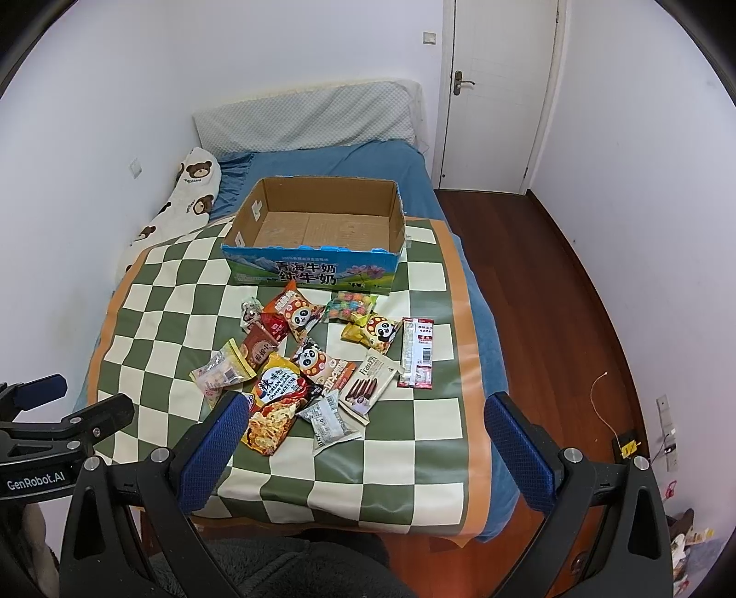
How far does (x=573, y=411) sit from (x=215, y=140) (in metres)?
2.87

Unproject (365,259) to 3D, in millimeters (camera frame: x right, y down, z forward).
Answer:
(-5, -96, 503)

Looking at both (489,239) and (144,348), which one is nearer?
(144,348)

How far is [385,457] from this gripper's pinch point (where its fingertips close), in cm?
33.7

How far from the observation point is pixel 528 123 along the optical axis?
5.240 ft

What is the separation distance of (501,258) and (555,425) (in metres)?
1.11

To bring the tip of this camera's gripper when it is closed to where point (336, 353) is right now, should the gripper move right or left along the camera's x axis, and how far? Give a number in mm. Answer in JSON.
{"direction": "left", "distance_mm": 57}

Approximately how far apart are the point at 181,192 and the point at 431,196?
1.43 m

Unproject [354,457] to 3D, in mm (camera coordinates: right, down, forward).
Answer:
(-21, 227, 407)

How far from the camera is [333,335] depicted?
0.53 metres

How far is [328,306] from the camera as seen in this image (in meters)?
0.55

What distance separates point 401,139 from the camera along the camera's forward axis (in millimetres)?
1698

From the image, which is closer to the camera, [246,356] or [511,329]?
[246,356]

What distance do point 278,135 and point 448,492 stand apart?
2.10 meters

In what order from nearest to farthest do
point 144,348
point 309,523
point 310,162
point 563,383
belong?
point 309,523 < point 144,348 < point 563,383 < point 310,162

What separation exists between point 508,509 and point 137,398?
0.76 meters

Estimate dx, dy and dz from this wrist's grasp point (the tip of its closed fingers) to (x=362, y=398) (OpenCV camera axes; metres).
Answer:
(-0.010, 0.106, 0.333)

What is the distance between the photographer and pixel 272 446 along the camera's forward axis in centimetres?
40.7

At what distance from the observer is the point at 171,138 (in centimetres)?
122.8

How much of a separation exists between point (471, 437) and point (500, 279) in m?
1.44

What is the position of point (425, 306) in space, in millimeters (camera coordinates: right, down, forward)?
(114, -14, 554)

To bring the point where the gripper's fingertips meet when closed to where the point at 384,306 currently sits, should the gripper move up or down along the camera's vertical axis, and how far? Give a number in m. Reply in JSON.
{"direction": "up", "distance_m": 0.049}

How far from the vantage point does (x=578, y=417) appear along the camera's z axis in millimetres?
1128

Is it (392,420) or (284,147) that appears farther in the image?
(284,147)

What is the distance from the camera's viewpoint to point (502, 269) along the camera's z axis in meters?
1.66

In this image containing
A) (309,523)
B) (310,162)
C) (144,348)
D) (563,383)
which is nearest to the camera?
(309,523)

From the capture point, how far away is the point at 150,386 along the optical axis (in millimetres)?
441
